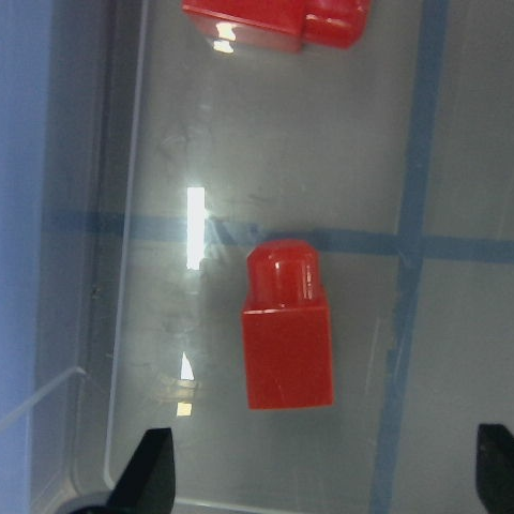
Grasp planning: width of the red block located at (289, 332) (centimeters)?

~2.9 centimeters

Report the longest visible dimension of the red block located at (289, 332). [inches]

~2.3 inches

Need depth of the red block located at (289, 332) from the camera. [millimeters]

~166 millimeters

